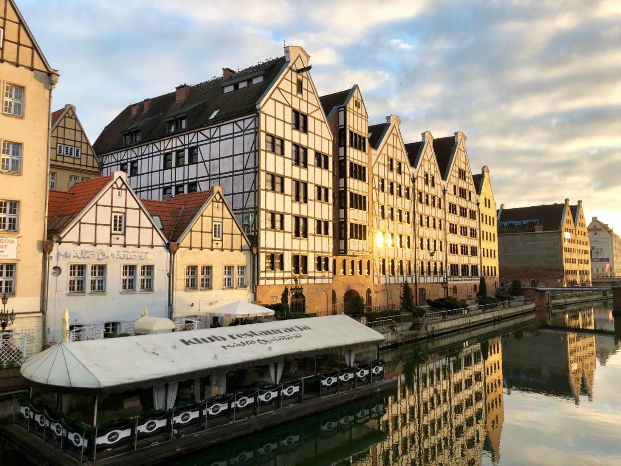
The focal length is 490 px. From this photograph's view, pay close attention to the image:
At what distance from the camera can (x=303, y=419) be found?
20.2 m

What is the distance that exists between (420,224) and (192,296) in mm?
34110

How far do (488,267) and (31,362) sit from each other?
2828 inches

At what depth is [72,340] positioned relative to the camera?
938 inches

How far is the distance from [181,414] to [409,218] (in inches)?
1683

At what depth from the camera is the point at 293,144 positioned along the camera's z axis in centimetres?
3878

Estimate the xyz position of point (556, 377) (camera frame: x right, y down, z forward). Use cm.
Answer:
(1521, 892, 3056)

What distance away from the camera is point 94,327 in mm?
25391

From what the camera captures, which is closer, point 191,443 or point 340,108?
point 191,443

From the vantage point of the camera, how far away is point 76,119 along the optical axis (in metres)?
43.9

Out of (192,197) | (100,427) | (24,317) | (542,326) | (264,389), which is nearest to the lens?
(100,427)

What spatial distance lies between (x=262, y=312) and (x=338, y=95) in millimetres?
27424

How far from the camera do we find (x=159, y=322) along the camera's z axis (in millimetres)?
21250

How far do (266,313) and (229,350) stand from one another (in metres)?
8.55

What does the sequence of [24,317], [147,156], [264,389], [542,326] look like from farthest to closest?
[542,326], [147,156], [24,317], [264,389]

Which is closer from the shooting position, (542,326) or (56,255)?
(56,255)

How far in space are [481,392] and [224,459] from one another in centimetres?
1617

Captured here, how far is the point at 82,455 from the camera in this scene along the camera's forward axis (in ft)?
44.8

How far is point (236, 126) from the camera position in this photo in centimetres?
3694

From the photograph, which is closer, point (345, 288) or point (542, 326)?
point (345, 288)

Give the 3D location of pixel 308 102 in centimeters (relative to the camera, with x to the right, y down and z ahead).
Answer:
(-18, -1071, 4053)

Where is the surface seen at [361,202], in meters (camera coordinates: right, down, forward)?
(4.79, -2.84, 46.34)

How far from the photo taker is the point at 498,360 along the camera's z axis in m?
36.0
